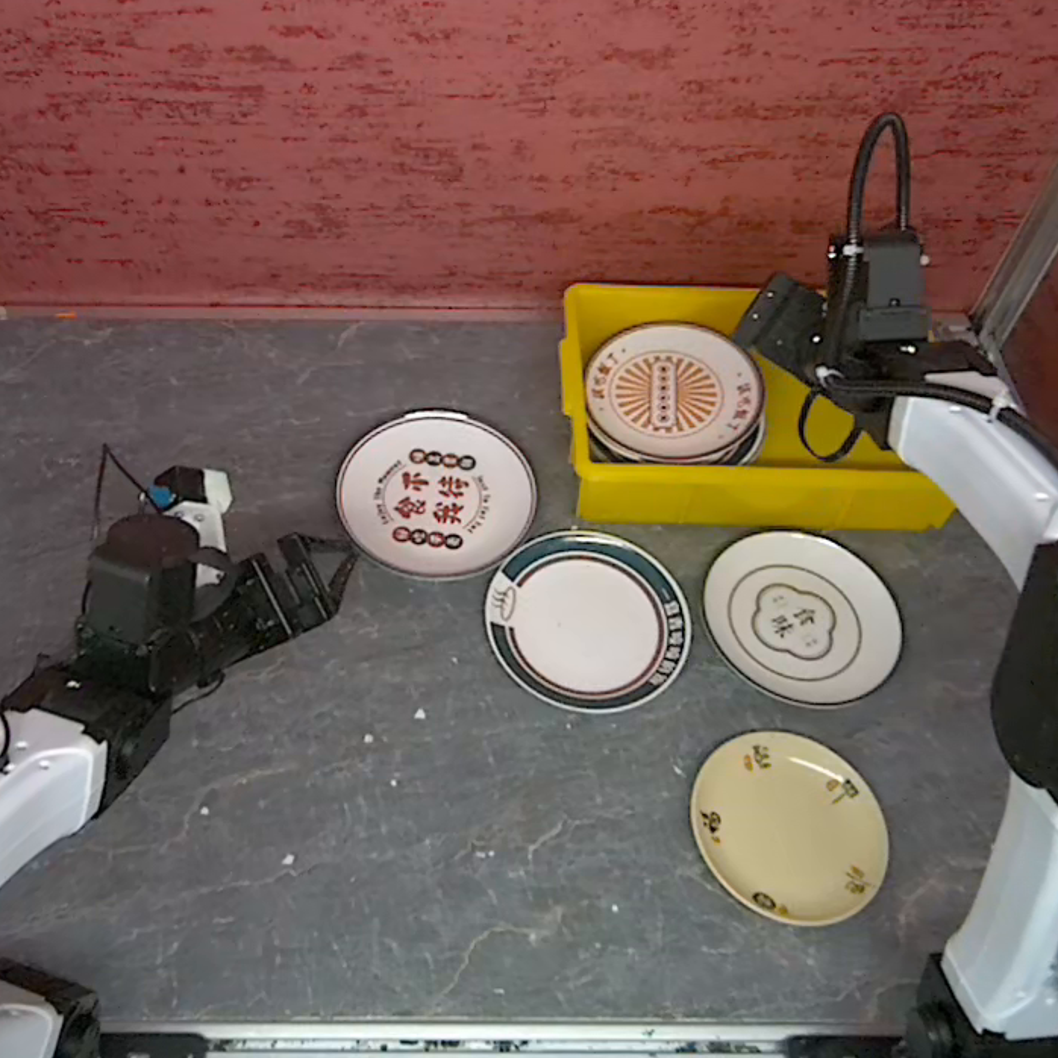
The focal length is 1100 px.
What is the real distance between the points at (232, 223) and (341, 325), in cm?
16.6
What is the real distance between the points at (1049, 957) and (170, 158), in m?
0.971
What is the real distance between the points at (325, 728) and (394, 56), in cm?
61.0
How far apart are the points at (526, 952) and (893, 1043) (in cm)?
26.0
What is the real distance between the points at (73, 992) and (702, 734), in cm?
52.5
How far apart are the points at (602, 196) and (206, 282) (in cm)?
45.4
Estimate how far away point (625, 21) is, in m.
0.992
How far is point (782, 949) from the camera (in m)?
0.821
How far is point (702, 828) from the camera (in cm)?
86.3
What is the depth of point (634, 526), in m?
1.069
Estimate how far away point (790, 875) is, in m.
0.851
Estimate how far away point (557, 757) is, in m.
0.915
